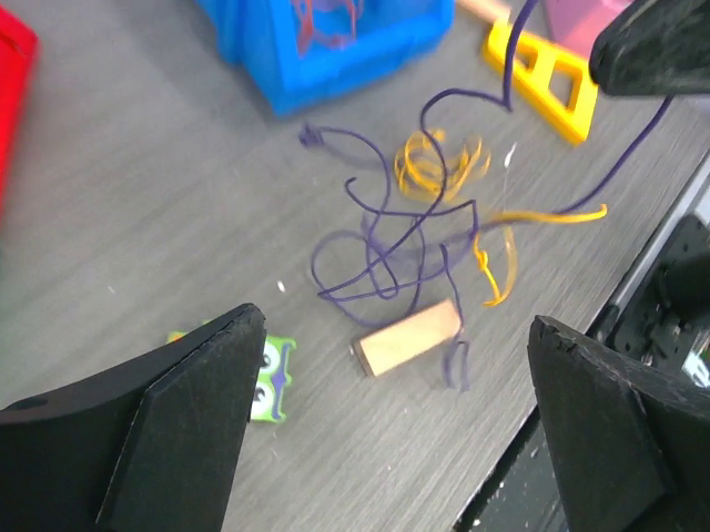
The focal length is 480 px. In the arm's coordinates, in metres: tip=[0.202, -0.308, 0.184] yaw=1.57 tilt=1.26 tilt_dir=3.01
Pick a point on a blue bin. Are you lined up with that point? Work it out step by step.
Blue bin: pixel (403, 27)
Going straight down, the gripper lands at: (296, 389)
Error right in the picture ≈ 0.045 m
Error up in the picture ≈ 0.248 m
Picture right, in the arm's axes = (cos(yaw), sin(yaw)) = (cos(1.57), sin(1.57)) = (0.001, 1.000)
Picture up, in the arm's axes = (-sin(yaw), cos(yaw)) = (-1.000, 0.001)
Move = error right × picture right + error up × picture up = 0.045 × (0.001, 1.000) + 0.248 × (-1.000, 0.001) = (-0.248, 0.045) m
Target = tip + move = (0.202, -0.308) + (-0.248, 0.045) = (-0.046, -0.263) m
Length of the move = √((-0.248)² + 0.045²) = 0.252 m
Lined up (within 0.02 m)? 0.252 ≥ 0.02, so no
